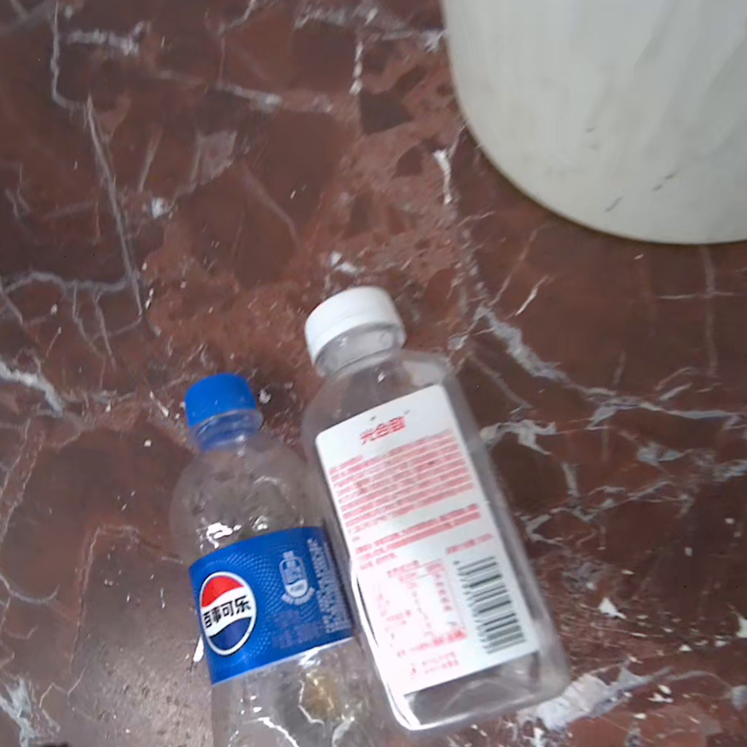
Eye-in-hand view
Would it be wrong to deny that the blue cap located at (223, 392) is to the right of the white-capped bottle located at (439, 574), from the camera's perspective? No.
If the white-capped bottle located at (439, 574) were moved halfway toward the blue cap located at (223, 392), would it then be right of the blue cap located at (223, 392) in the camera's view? Yes.
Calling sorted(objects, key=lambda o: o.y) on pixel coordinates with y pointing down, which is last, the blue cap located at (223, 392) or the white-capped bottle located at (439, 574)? The white-capped bottle.
